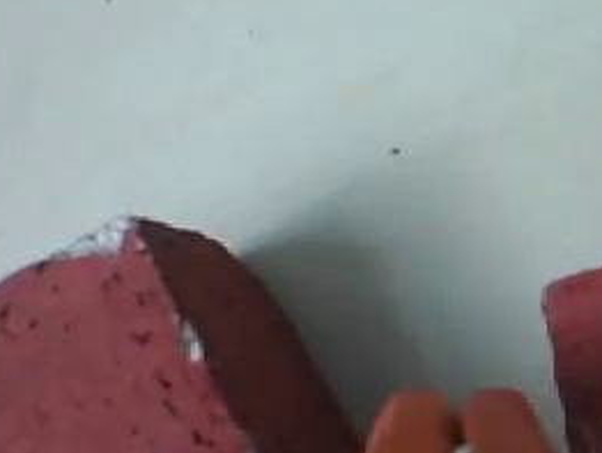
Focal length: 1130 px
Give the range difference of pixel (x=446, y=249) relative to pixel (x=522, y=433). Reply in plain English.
3.2 inches more distance.
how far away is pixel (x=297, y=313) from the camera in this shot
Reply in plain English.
It's roughly 7.5 inches from the lens.
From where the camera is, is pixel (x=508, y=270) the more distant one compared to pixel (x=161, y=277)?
yep
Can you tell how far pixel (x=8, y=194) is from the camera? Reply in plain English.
I'd estimate 8.3 inches.
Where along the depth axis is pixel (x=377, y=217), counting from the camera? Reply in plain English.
7.4 inches, roughly.
